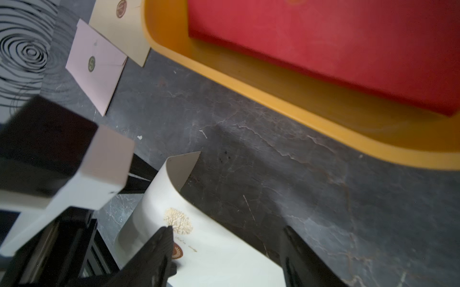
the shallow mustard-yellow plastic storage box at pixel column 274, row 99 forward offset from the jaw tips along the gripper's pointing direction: 2.4 cm
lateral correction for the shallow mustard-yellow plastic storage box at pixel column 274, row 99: 2.5 cm to the right
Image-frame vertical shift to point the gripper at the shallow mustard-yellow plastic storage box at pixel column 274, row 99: up
